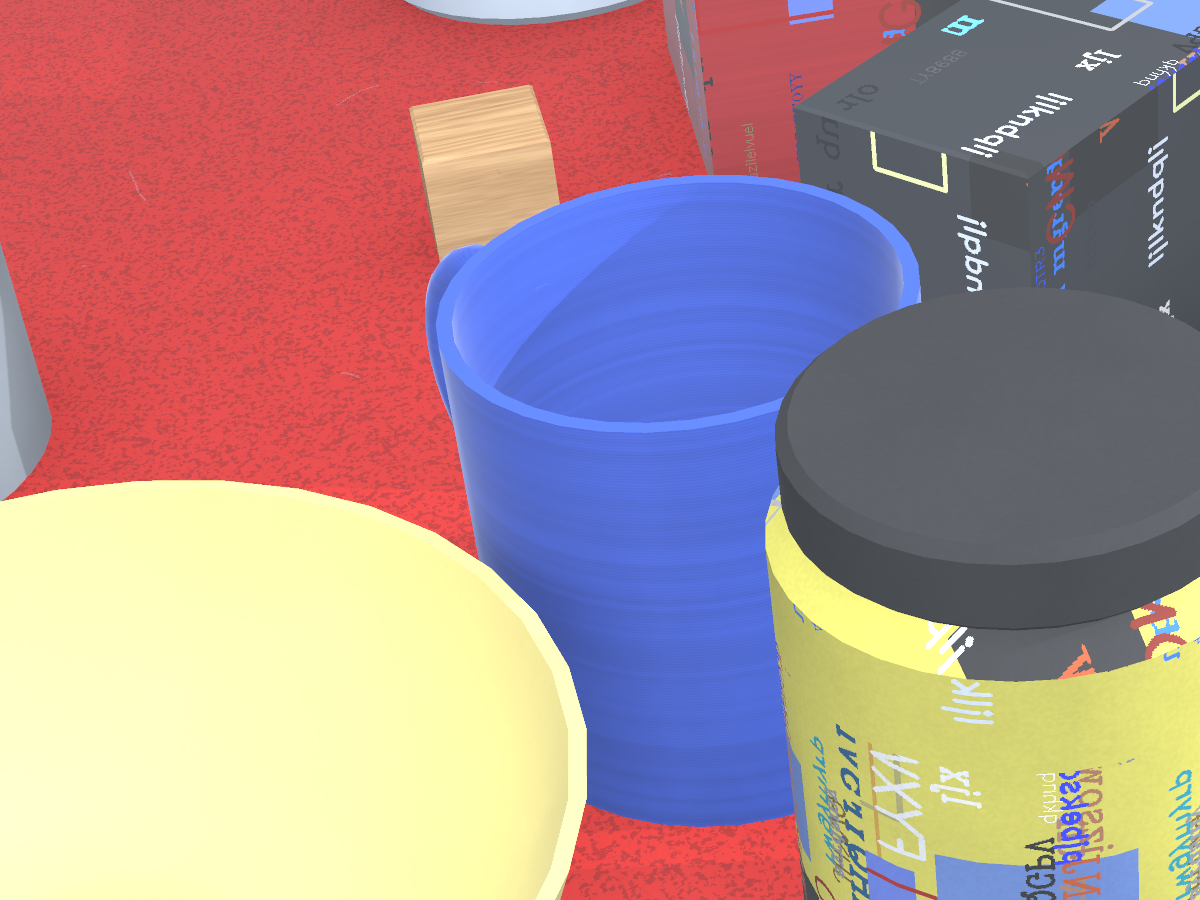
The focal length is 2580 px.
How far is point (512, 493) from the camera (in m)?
0.465
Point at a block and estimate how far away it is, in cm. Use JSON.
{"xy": [483, 165], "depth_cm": 66.1}
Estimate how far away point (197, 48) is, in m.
0.812
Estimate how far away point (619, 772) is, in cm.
49.1
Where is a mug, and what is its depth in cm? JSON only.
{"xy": [654, 498], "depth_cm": 44.9}
